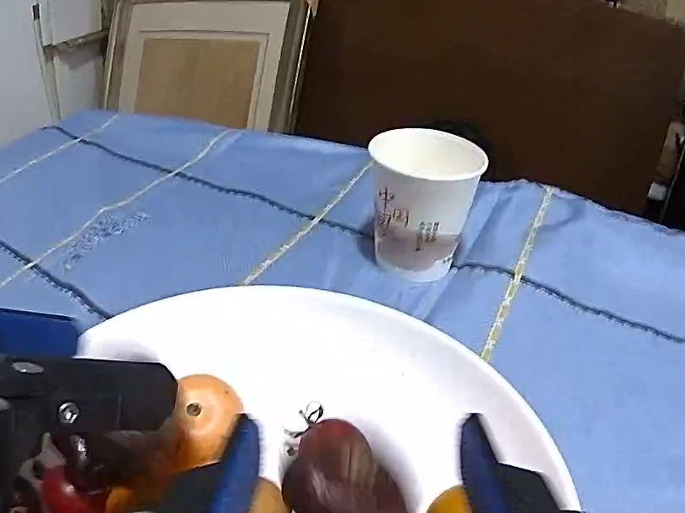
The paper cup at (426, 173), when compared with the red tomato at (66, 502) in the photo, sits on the right.
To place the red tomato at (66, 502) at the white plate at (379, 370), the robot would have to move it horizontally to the right in the image.
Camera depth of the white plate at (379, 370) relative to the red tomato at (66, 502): farther.
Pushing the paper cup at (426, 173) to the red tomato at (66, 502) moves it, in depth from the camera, closer
